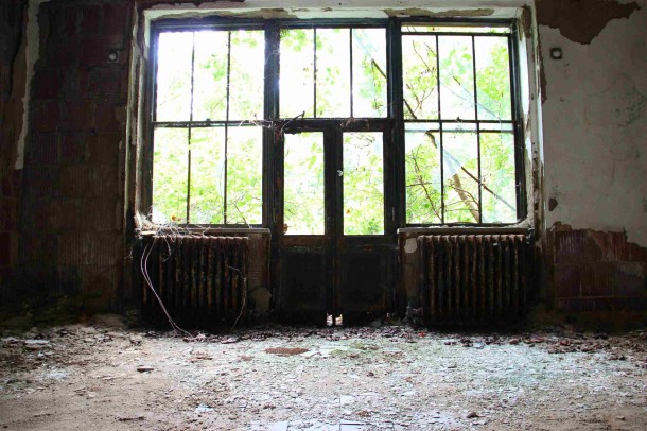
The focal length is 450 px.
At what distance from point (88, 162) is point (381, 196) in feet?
7.45

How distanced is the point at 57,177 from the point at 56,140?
0.29 m

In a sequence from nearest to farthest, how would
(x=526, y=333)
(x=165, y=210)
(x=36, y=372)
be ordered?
1. (x=36, y=372)
2. (x=526, y=333)
3. (x=165, y=210)

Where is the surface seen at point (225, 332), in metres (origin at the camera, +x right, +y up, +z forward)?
(-0.69, -0.82, 3.15)

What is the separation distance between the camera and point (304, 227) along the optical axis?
11.7ft

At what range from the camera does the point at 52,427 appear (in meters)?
1.52

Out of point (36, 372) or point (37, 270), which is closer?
point (36, 372)

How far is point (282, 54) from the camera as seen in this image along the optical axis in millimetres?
3688

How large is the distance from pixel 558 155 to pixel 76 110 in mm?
3675

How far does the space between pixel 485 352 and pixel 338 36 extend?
8.67 feet

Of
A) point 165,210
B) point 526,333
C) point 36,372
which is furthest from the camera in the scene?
point 165,210

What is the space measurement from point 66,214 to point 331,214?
79.1 inches

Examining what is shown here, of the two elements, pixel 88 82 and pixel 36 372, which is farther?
pixel 88 82

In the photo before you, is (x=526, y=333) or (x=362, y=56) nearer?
(x=526, y=333)

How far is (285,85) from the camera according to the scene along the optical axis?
366 centimetres

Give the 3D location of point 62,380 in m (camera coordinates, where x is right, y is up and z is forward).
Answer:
(-1.20, -0.75, 2.06)

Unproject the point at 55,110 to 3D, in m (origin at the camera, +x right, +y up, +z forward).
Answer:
(-2.07, 0.81, 3.47)

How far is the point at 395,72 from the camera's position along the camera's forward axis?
3.61m

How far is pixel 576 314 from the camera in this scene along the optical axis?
324cm

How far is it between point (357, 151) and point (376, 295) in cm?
115

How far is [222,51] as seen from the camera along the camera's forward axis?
3691 millimetres

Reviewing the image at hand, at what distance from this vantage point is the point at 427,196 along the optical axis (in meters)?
3.57

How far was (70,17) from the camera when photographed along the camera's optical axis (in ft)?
11.6
